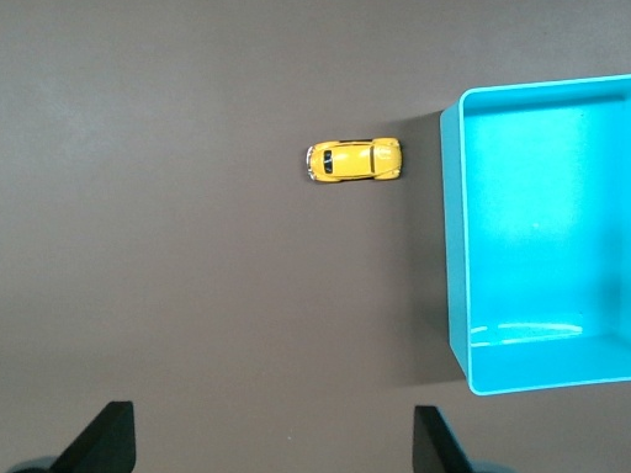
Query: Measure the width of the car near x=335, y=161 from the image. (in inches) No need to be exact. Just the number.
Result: 2
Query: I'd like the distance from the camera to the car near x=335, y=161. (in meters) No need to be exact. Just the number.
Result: 0.56
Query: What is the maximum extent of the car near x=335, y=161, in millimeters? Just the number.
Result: 110
